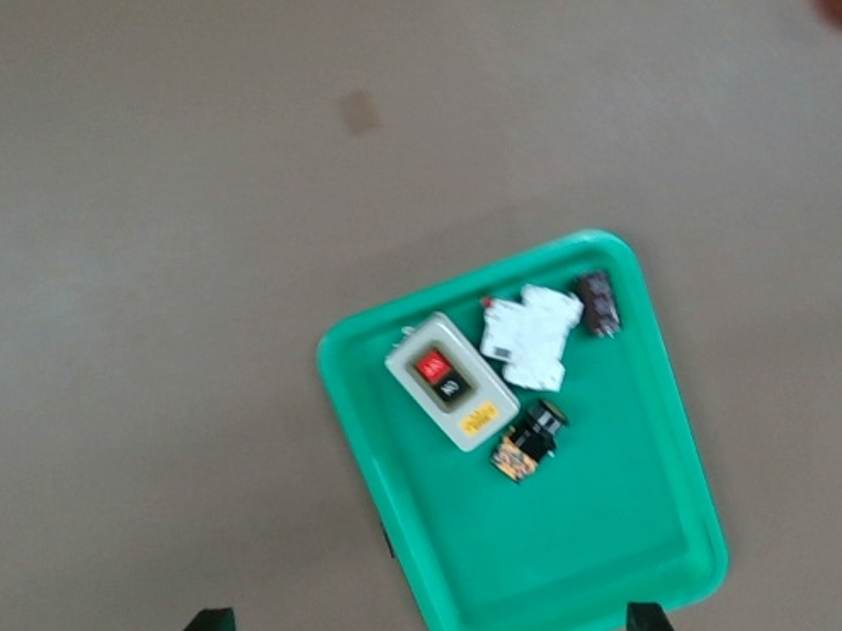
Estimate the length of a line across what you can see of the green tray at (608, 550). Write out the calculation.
Actual size: about 26.5 cm
Edge pixels: (378, 511), (681, 401)
Size in pixels = sqrt((681 - 378)^2 + (511 - 401)^2) = 322 px
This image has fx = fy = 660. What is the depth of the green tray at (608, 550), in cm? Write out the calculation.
Distance from the camera = focal length * actual size / size in pixels = 660 * 26.5 / 322 = 54.3 cm
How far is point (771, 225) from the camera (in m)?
0.536
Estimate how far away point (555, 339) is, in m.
0.520
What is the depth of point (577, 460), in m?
0.568
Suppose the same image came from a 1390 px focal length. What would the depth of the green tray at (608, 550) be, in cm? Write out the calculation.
Distance from the camera = focal length * actual size / size in pixels = 1390 * 26.5 / 322 = 114.4 cm
